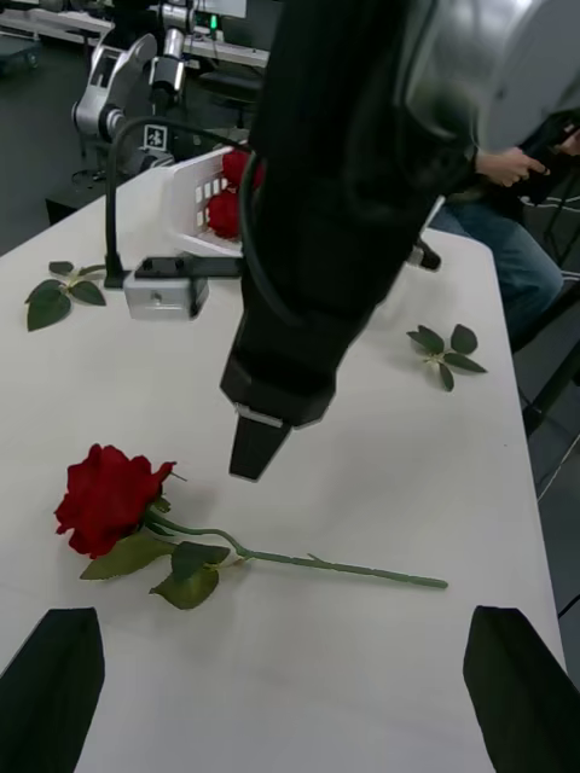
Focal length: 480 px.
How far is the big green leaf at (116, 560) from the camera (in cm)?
32.6
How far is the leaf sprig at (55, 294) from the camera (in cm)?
57.9
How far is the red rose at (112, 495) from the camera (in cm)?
35.3
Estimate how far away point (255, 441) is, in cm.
28.9
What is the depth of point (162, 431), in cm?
46.9
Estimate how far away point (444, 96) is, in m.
0.168
